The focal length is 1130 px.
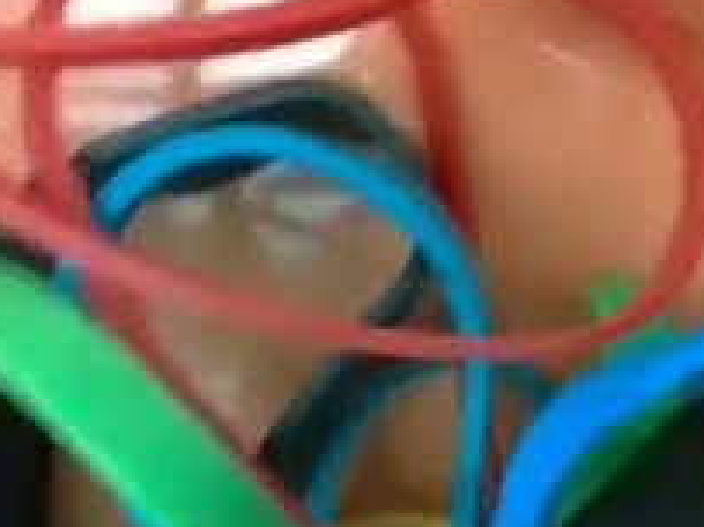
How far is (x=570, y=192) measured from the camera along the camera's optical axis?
0.106m

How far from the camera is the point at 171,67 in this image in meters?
0.111

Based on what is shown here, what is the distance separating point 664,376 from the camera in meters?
0.096

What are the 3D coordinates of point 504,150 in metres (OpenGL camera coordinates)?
(0.015, 0.011, -0.107)

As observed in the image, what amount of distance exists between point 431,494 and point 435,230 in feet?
0.084

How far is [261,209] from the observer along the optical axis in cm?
11.0

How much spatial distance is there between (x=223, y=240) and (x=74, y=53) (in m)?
0.021

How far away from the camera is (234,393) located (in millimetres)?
110

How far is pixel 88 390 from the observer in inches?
3.84

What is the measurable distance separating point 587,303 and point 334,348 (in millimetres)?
24

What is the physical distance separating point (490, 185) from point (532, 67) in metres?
0.012

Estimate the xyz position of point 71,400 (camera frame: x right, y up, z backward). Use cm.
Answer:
(-2.1, -1.1, -9.7)

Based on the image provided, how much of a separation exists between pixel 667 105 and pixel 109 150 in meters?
0.050

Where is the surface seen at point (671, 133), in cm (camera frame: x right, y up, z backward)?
(3.0, 1.2, -10.4)

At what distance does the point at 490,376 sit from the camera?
0.103 meters

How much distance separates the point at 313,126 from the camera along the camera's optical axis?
104mm

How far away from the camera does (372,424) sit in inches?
4.22
